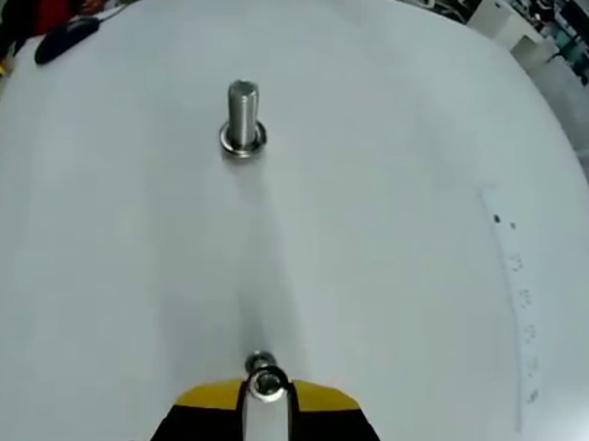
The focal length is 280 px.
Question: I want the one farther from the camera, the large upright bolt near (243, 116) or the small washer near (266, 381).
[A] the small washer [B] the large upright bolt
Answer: B

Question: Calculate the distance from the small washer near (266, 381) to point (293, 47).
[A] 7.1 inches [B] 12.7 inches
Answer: B

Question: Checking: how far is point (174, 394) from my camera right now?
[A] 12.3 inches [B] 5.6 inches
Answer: B

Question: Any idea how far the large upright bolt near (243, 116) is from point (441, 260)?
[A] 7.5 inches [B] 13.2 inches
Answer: A

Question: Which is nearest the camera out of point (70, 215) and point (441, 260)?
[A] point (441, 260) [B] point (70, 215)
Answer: B

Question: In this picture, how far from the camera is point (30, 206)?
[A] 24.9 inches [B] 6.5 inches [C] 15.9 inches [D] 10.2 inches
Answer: B

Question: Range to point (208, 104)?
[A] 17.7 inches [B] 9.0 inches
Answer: B

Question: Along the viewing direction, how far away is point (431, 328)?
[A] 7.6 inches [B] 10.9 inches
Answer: A

